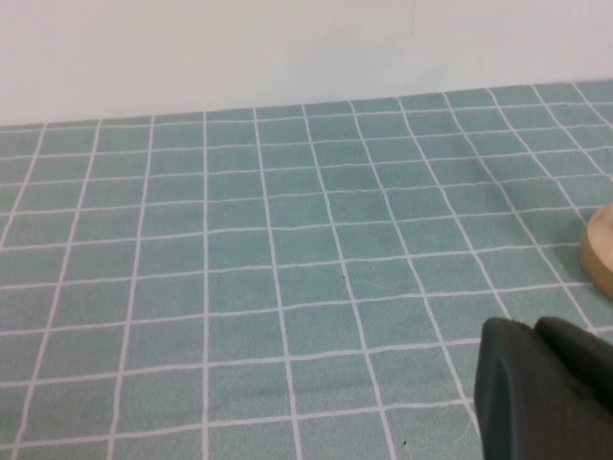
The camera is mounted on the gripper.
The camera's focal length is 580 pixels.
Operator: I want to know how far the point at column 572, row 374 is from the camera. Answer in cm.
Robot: 9.1 cm
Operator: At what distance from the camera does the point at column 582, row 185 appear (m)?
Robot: 0.530 m
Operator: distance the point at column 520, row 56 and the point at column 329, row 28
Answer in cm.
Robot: 22.0 cm
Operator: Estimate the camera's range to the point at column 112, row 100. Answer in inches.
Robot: 23.6 in
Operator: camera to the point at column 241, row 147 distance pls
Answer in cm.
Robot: 57.9 cm
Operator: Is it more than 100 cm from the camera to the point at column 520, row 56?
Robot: nope
